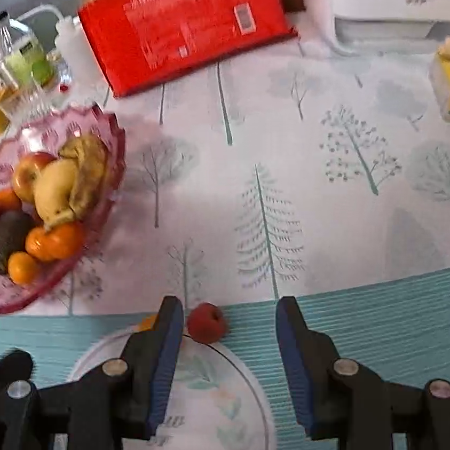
Input: What's the minimum gripper opening that fits around the small red fruit at (205, 323)?
Output: about 1.3 inches
Input: What's the distance from my viewpoint to the orange at (24, 268)?
Output: about 11.2 inches
Input: How much distance lies between the orange at (24, 268) and the small red fruit at (205, 323), point to point?
Output: about 7.8 inches
